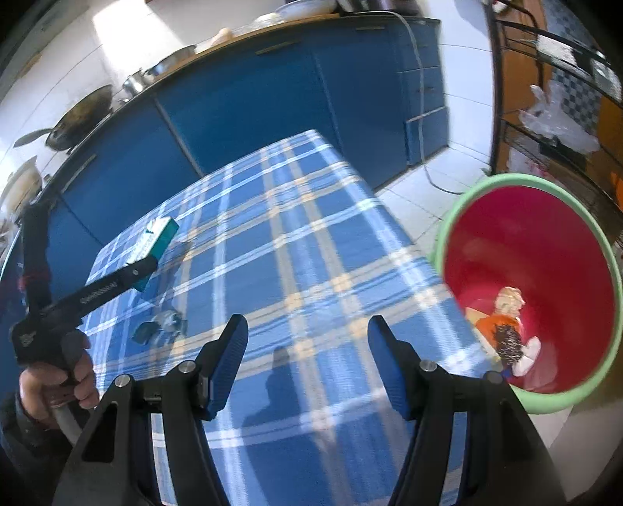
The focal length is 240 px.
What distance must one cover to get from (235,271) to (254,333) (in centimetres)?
6.8

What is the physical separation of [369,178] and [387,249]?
0.884 meters

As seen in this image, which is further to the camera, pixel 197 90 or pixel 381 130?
pixel 381 130

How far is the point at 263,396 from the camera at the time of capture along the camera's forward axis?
13.4cm

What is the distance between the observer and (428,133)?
98.2 cm

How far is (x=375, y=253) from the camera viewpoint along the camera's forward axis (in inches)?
6.92

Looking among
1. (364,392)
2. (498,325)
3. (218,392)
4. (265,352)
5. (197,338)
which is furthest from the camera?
(498,325)

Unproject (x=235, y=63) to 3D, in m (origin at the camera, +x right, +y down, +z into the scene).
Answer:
(-0.195, -0.516, 0.457)

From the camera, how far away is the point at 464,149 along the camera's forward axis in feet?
3.417

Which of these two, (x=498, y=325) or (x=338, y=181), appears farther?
(x=498, y=325)

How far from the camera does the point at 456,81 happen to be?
0.778 metres

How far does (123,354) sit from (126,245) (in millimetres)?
248

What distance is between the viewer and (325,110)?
68.2 cm

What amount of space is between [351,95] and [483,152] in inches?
32.90

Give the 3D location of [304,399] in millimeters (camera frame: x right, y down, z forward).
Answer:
(-3, 85, 127)

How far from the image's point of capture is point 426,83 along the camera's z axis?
0.793 m

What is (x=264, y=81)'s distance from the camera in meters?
0.529
